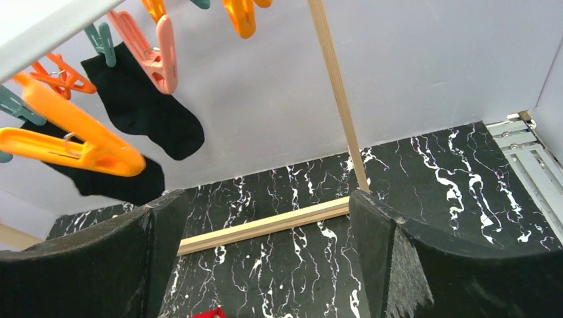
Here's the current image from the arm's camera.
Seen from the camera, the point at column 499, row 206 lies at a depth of 44.3 centimeters.
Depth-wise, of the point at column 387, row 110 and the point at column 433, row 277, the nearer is the point at column 433, row 277.
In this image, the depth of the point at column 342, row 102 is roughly 31.4 centimeters.
